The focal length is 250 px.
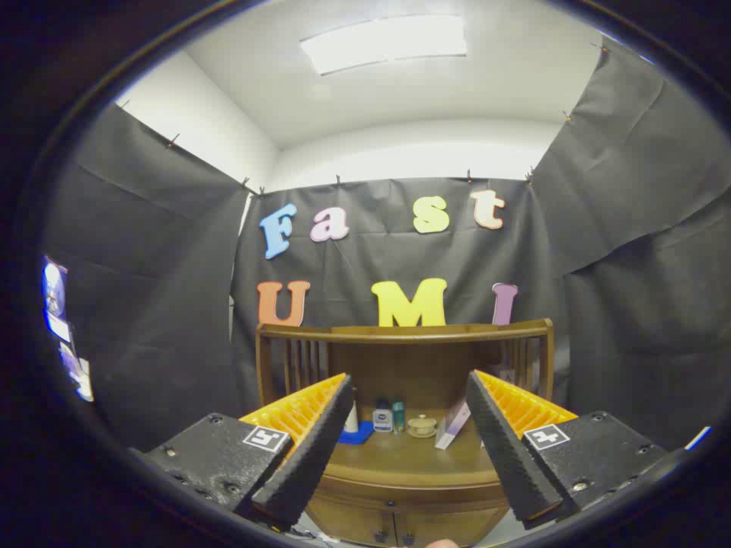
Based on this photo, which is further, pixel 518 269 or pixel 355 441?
pixel 518 269

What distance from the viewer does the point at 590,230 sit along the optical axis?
2.214ft

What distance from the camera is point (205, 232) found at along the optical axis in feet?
3.767

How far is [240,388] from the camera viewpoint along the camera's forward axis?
113.9 cm

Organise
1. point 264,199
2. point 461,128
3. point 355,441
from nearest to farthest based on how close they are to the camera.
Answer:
point 355,441
point 264,199
point 461,128

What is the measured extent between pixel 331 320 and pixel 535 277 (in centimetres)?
104.4

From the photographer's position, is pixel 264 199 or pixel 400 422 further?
pixel 264 199

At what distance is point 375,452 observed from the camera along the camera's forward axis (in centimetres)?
50.7

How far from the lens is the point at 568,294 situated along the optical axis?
843 millimetres

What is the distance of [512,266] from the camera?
3.455 ft

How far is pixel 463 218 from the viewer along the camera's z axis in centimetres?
117.4

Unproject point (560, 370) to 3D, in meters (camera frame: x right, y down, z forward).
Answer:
(0.889, 0.534, 0.792)

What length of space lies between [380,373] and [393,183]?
112.9 centimetres

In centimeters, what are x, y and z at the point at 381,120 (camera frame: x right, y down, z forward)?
(7.4, -177.6, 201.0)

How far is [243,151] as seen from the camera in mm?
1884

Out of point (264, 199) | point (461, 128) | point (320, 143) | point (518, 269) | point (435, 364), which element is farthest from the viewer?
point (320, 143)

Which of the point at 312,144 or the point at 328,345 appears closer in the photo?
the point at 328,345

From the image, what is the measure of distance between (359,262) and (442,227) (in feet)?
1.534

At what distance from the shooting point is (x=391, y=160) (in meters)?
1.801

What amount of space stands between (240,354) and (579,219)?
6.283 feet

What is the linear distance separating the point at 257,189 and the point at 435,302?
1.462m

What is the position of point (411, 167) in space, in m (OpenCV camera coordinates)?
(0.328, -0.964, 1.729)

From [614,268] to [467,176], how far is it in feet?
3.347
